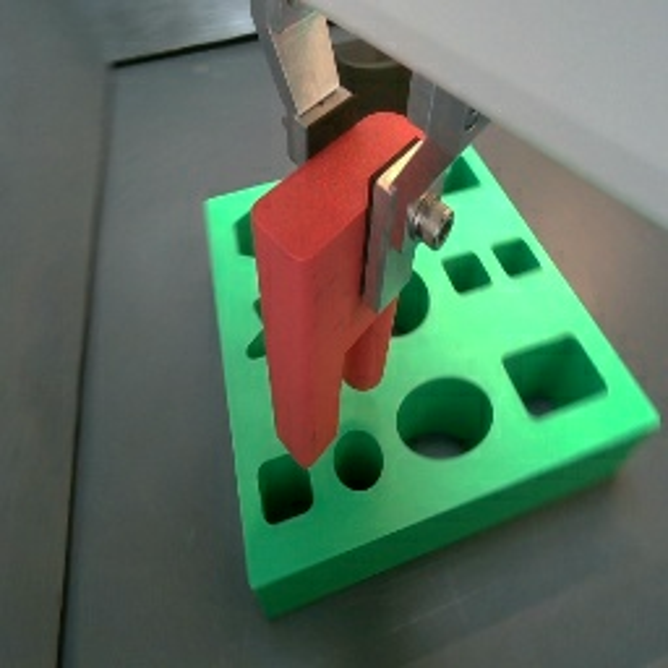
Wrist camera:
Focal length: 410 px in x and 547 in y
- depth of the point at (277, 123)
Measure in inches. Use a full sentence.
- The point at (277, 123) appears at a camera distance of 19.0 in.
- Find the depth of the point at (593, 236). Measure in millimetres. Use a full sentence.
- From the viewpoint of this photo, the point at (593, 236) is 375 mm away.
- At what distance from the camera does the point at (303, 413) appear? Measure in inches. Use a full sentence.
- Looking through the camera, the point at (303, 413) is about 6.3 in away.
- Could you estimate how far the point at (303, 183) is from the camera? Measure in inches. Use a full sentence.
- The range from the camera to the point at (303, 183) is 5.0 in.
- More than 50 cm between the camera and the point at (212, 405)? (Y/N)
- N
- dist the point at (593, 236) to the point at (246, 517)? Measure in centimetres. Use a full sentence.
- Measured in 3D, the distance from the point at (593, 236) to the point at (246, 517) is 36.1 cm.
